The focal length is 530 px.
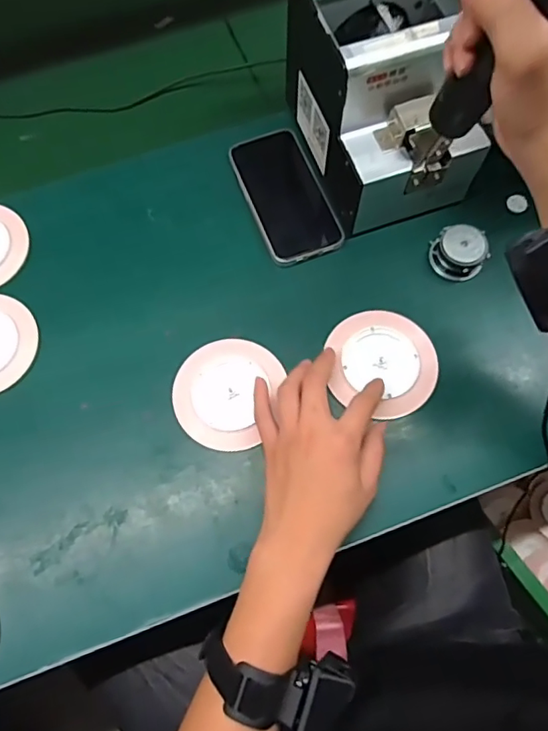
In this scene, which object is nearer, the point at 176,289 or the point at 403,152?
the point at 403,152

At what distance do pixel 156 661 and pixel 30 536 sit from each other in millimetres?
201

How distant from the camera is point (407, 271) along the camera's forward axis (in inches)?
20.67

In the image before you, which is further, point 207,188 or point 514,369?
point 207,188

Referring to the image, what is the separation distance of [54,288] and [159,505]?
23.2 centimetres

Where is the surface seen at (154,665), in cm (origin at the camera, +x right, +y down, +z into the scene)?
(-12.0, 30.1, 51.7)

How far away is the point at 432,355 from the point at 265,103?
34.5 cm

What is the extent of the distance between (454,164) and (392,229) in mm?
81

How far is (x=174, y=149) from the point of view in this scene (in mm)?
573

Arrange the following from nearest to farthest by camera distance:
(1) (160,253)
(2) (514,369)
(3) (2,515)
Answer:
(3) (2,515) → (2) (514,369) → (1) (160,253)

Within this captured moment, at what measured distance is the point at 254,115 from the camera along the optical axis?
593 mm

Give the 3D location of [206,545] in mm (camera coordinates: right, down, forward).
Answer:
(-56, 148, 427)

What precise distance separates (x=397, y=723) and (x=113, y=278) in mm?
437

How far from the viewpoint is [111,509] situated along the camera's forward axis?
1.432 ft

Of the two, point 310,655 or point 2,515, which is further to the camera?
point 310,655

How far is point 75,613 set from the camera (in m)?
0.403

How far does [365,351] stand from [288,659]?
257 millimetres

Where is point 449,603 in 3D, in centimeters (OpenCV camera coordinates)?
(18.7, 25.4, 55.5)

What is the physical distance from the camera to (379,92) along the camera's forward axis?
0.457 metres

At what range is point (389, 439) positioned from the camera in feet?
1.487

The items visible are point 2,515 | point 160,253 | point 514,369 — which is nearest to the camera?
point 2,515

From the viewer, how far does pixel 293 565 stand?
36.6 cm

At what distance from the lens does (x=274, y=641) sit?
347mm
